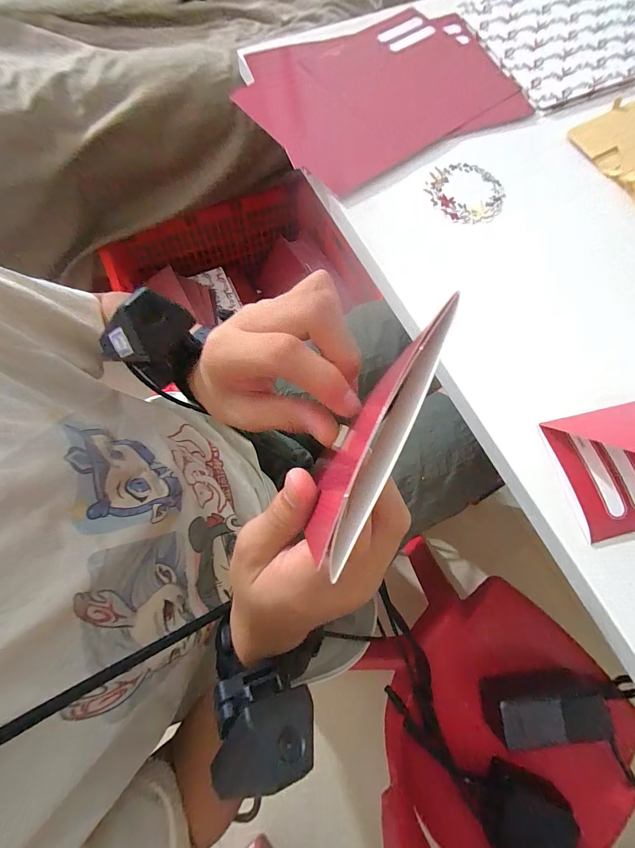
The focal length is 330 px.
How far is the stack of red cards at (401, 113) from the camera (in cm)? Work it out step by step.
Endpoints: (234, 96), (532, 111)
True size ≈ 32.0 cm
Size in the image = sqrt((532 - 234)^2 + (111 - 96)^2) = 298 px
Distance from the camera = focal length * true size / size in the image = 330 * 32.0 / 298 = 35.4 cm
